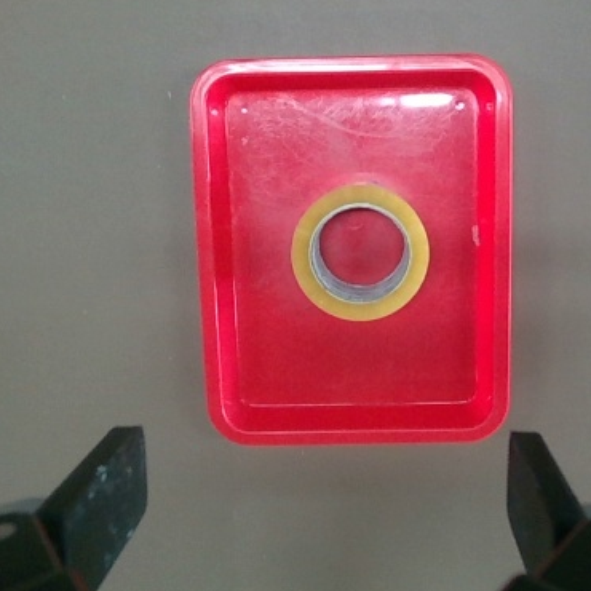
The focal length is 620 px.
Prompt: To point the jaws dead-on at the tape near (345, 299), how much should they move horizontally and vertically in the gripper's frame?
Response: The sideways and vertical offset from the gripper's axis to the tape near (345, 299) is 0.01 m left and 0.04 m down.

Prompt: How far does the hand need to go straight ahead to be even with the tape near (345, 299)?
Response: The forward distance from the fingertips along the gripper's axis to the tape near (345, 299) is 0.34 m.

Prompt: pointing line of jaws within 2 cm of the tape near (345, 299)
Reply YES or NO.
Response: NO

